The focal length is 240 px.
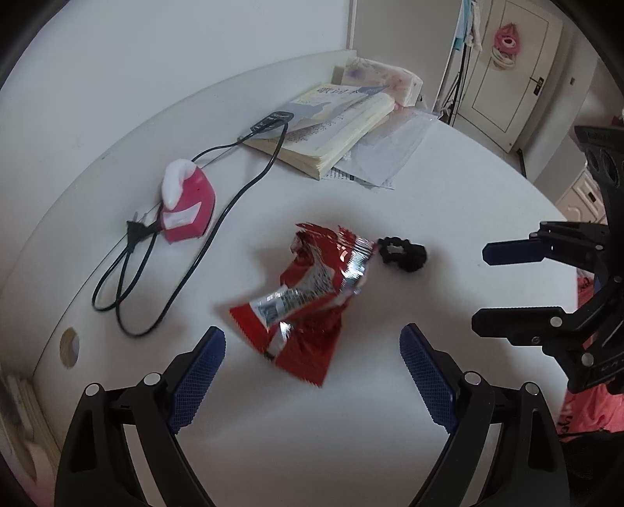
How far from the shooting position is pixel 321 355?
16.7 cm

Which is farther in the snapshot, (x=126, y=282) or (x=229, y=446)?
(x=126, y=282)

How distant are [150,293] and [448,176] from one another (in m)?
0.396

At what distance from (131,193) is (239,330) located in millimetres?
195

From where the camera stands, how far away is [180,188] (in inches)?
7.49

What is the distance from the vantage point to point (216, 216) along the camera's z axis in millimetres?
236

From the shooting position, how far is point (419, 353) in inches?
3.56

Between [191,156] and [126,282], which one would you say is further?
[191,156]

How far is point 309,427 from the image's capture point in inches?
5.95

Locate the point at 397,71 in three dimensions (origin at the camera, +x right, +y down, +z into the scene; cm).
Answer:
(14.4, -32.4, 27.6)

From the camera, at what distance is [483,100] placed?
5.194 ft

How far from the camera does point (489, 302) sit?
19.8cm

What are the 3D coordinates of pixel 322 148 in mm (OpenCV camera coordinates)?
(14, -134, 245)

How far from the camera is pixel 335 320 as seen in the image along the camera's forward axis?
6.75 inches

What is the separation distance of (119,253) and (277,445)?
25.5 centimetres

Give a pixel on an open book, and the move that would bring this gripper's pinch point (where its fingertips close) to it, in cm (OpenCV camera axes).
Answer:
[331, 124], offset (2.7, -21.5, 13.3)

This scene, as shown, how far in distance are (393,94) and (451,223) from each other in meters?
0.247

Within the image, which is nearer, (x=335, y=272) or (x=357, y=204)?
(x=335, y=272)
